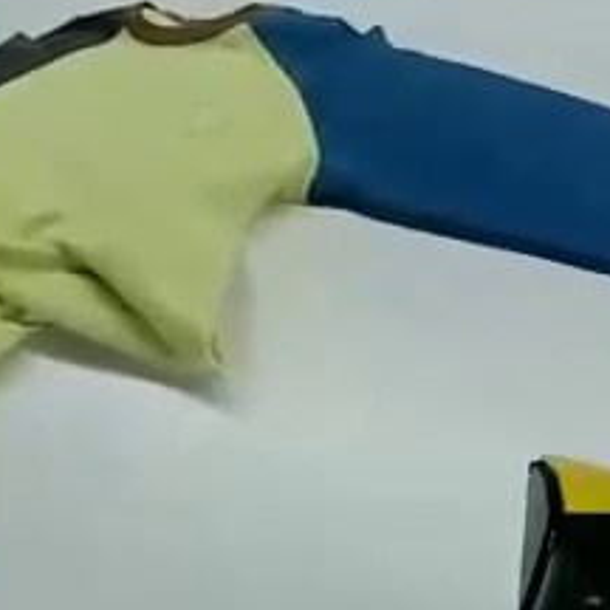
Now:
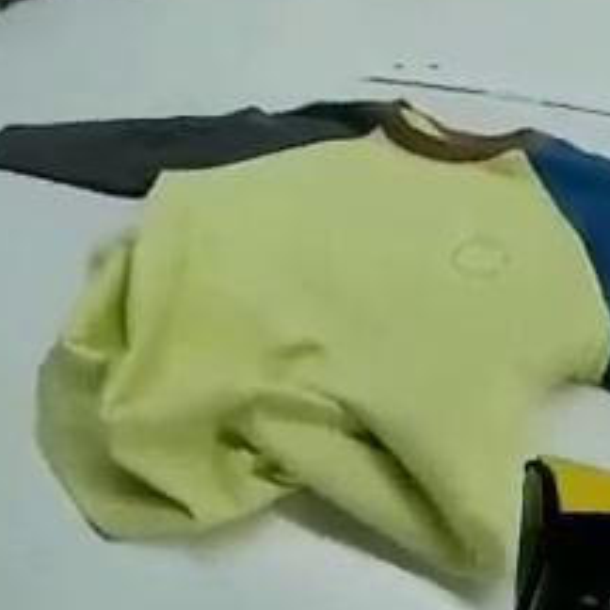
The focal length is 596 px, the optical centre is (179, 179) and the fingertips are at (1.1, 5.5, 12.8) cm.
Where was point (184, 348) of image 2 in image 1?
out of view
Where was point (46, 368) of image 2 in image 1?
out of view
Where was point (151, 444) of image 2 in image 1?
out of view
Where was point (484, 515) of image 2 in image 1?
[181, 316]
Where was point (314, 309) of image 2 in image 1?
[55, 186]
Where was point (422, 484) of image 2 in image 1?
[127, 300]
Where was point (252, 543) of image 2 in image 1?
[14, 379]
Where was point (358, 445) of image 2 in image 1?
[78, 279]
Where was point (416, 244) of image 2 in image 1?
[145, 118]
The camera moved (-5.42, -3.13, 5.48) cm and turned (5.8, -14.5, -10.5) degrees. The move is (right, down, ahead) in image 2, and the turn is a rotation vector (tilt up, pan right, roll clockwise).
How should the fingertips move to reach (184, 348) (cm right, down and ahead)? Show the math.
Same point in image 1: out of view, so can't triangulate
Depth: about 25.3 cm
Right of the camera: about 0.2 cm
Down from the camera: about 7.4 cm
Offset = (right, down, depth) - fingertips = (0.2, 7.4, 25.3) - (1.1, 5.5, 12.8) = (-0.9, 1.9, 12.5) cm
Between the fingers? no
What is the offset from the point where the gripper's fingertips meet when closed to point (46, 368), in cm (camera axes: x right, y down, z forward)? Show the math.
Same point in image 1: out of view, so can't triangulate
Depth: about 26.5 cm
Right of the camera: about -6.3 cm
Down from the camera: about 8.9 cm
Offset = (right, down, depth) - fingertips = (-6.3, 8.9, 26.5) - (1.1, 5.5, 12.8) = (-7.4, 3.4, 13.7) cm
Between the fingers? no
